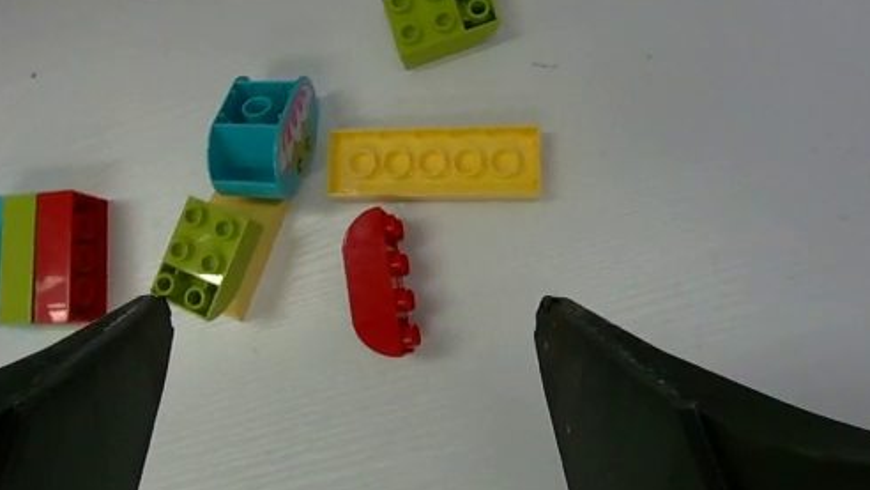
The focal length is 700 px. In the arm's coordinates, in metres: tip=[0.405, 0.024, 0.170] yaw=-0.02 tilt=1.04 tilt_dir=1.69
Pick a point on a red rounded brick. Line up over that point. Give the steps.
Red rounded brick: pixel (382, 282)
Spot straight below the gripper: (442, 322)
Gap right in the picture ~ -0.020 m
Gap up in the picture ~ 0.017 m
Picture right, in the arm's axes = (cos(yaw), sin(yaw)) = (cos(-0.02), sin(-0.02)) = (1.000, -0.020)
Picture up, in the arm's axes = (-sin(yaw), cos(yaw)) = (0.020, 1.000)
Move = gap right * picture right + gap up * picture up = -0.020 * (1.000, -0.020) + 0.017 * (0.020, 1.000) = (-0.020, 0.017) m
Target = tip + move = (0.405, 0.024) + (-0.020, 0.017) = (0.385, 0.041) m
Distance to move = sqrt((-0.020)**2 + 0.017**2) = 0.026 m
Lined up to begin with (within 0.02 m)? 0.026 >= 0.02, so no
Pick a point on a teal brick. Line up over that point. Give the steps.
Teal brick: pixel (260, 137)
Spot straight below the gripper: (442, 322)
Gap right in the picture ~ -0.069 m
Gap up in the picture ~ 0.077 m
Picture right, in the arm's axes = (cos(yaw), sin(yaw)) = (cos(-0.02), sin(-0.02)) = (1.000, -0.020)
Picture up, in the arm's axes = (-sin(yaw), cos(yaw)) = (0.020, 1.000)
Move = gap right * picture right + gap up * picture up = -0.069 * (1.000, -0.020) + 0.077 * (0.020, 1.000) = (-0.067, 0.078) m
Target = tip + move = (0.405, 0.024) + (-0.067, 0.078) = (0.338, 0.102) m
Distance to move = sqrt((-0.067)**2 + 0.078**2) = 0.103 m
Lined up to begin with (within 0.02 m)? 0.103 >= 0.02, so no
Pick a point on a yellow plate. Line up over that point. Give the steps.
Yellow plate: pixel (435, 163)
Spot straight below the gripper: (442, 322)
Gap right in the picture ~ 0.000 m
Gap up in the picture ~ 0.070 m
Picture right, in the arm's axes = (cos(yaw), sin(yaw)) = (cos(-0.02), sin(-0.02)) = (1.000, -0.020)
Picture up, in the arm's axes = (-sin(yaw), cos(yaw)) = (0.020, 1.000)
Move = gap right * picture right + gap up * picture up = 0.000 * (1.000, -0.020) + 0.070 * (0.020, 1.000) = (0.001, 0.070) m
Target = tip + move = (0.405, 0.024) + (0.001, 0.070) = (0.406, 0.094) m
Distance to move = sqrt(0.001**2 + 0.070**2) = 0.070 m
Lined up to begin with (within 0.02 m)? 0.070 >= 0.02, so no
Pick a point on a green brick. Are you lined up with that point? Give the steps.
Green brick: pixel (439, 15)
Spot straight below the gripper: (442, 322)
Gap right in the picture ~ 0.004 m
Gap up in the picture ~ 0.134 m
Picture right, in the arm's axes = (cos(yaw), sin(yaw)) = (cos(-0.02), sin(-0.02)) = (1.000, -0.020)
Picture up, in the arm's axes = (-sin(yaw), cos(yaw)) = (0.020, 1.000)
Move = gap right * picture right + gap up * picture up = 0.004 * (1.000, -0.020) + 0.134 * (0.020, 1.000) = (0.007, 0.134) m
Target = tip + move = (0.405, 0.024) + (0.007, 0.134) = (0.412, 0.158) m
Distance to move = sqrt(0.007**2 + 0.134**2) = 0.134 m
Lined up (within 0.02 m)? 0.134 >= 0.02, so no
